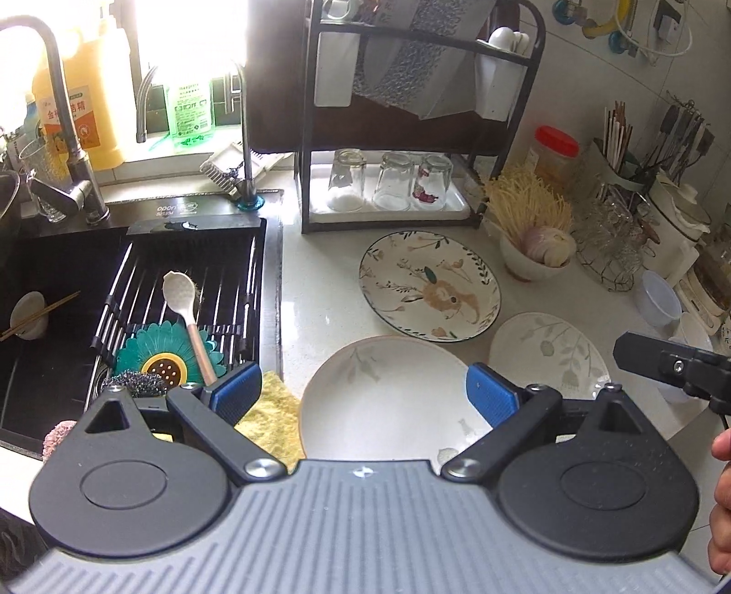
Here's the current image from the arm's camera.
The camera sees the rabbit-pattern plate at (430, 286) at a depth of 44.3 centimeters.
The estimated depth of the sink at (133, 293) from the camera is 45.8 centimeters.
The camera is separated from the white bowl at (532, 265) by 42.5 centimeters.
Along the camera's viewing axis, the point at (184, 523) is 3.9 centimeters out.
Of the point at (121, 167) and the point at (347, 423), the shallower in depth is the point at (347, 423).
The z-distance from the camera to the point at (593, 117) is 56.0 centimeters.
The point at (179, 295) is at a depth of 44.7 centimeters.
